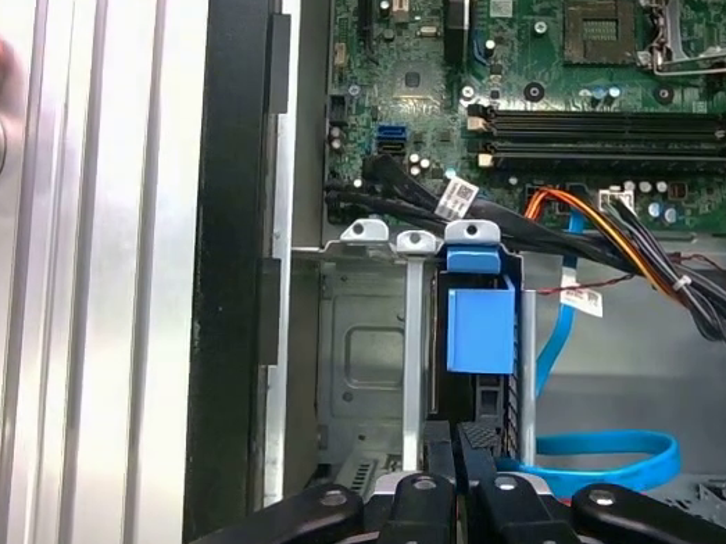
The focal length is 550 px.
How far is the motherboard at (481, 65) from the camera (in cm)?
31.3
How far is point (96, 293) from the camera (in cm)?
34.0
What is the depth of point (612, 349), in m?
0.327
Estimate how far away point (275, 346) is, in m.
0.164
